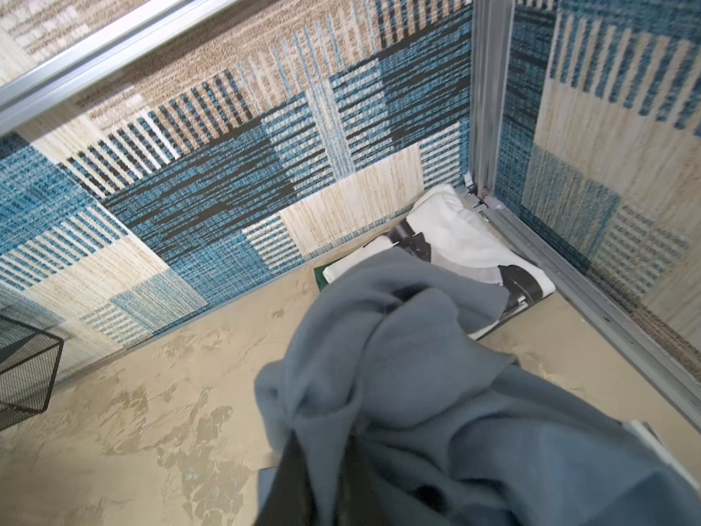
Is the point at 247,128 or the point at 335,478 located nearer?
the point at 335,478

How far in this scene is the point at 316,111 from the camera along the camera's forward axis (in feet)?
1.333

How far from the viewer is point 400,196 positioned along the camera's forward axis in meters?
0.553

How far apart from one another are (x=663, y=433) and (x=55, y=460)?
81.3 centimetres

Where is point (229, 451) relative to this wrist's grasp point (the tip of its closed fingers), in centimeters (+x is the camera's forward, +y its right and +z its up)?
(29.8, -15.6, -19.2)

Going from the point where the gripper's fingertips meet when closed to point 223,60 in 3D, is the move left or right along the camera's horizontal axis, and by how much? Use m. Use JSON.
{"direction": "left", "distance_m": 0.138}

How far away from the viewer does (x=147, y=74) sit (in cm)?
31.0

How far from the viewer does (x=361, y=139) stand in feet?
1.497

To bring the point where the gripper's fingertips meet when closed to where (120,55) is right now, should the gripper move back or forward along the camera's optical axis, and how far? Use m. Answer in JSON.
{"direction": "forward", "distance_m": 0.171}

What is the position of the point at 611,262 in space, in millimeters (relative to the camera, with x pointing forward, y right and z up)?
(406, 323, 1)

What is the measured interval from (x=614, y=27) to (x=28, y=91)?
0.552 metres

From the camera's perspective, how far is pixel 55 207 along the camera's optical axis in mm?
364

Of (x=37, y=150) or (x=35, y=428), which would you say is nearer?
(x=37, y=150)

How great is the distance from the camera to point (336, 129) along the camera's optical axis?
433mm

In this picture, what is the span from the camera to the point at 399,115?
45.1cm

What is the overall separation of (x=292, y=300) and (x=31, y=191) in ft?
1.256

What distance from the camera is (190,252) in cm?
48.4

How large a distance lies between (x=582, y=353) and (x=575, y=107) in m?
0.260

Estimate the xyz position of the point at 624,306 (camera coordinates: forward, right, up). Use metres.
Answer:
(0.415, 0.346, -0.052)

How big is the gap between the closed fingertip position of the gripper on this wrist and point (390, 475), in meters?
0.027

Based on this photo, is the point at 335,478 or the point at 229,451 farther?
the point at 229,451

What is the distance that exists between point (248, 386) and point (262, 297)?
5.86 inches

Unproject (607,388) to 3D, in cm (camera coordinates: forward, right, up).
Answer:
(34.2, 26.7, -12.3)

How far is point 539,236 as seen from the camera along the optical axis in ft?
1.679

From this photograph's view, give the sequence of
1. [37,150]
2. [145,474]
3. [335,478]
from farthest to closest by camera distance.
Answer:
[145,474] → [37,150] → [335,478]

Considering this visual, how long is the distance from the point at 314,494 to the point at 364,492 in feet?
0.041

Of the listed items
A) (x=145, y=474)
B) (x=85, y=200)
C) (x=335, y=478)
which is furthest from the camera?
(x=145, y=474)
